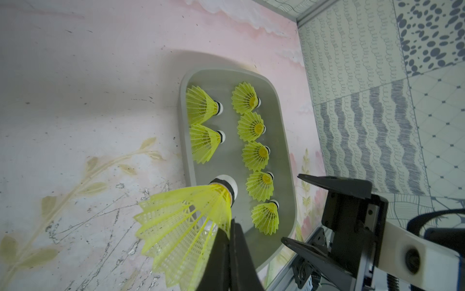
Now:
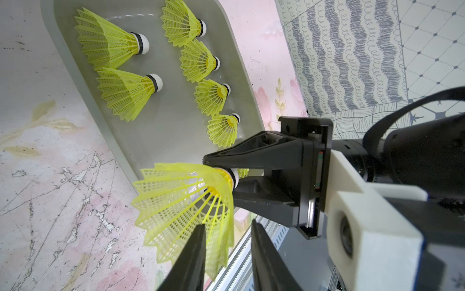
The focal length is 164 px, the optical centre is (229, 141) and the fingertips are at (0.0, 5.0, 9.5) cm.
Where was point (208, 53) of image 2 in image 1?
[259, 121]
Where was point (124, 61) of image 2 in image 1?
[206, 119]
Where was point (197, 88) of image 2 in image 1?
[246, 146]
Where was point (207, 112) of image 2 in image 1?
[250, 166]
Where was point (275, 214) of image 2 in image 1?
[337, 280]
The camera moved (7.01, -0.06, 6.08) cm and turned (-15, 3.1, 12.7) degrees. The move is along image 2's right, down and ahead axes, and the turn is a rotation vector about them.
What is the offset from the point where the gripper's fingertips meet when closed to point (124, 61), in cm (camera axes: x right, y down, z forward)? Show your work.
Same point in image 1: (206, 119)
Lens distortion: small
Corrected for the turn = (206, 119) rotated by (15, -3.1, -12.7) degrees = (185, 80)
Shift in x = 185 - 124 = 61 px
Pixels from centre = 185 - 229 = -44 px
Depth = (focal length × move right - pixels from centre × move ahead) / shift = (164 × 7.01 - (-44) × 6.08) / 61 = (1149.64 - (-267.52)) / 61 = 1417.16 / 61 = 23.2 cm
Right of the camera ≈ -14.8 cm
Down from the camera ≈ -10.7 cm
From the fingertips = (right, down, depth) - fingertips = (-14.8, -10.7, 23.2) - (0.0, 5.0, 9.5) = (-14.8, -15.7, 13.7) cm
If I closed now, would that point be between the fingertips? no
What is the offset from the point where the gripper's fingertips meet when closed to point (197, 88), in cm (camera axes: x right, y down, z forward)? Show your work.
Same point in image 1: (246, 146)
Lens distortion: small
Corrected for the turn = (246, 146) rotated by (15, -3.1, -12.7) degrees = (233, 100)
Shift in x = 233 - 197 = 36 px
Pixels from centre = 233 - 229 = 4 px
Depth = (focal length × move right - pixels from centre × move ahead) / shift = (164 × 7.01 - 4 × 6.08) / 36 = (1149.64 - 24.32) / 36 = 1125.32 / 36 = 31.3 cm
Right of the camera ≈ -6.0 cm
Down from the camera ≈ -9.6 cm
From the fingertips = (right, down, depth) - fingertips = (-6.0, -9.6, 31.3) - (0.0, 5.0, 9.5) = (-6.0, -14.6, 21.8) cm
If I closed now, would that point be between the fingertips? no
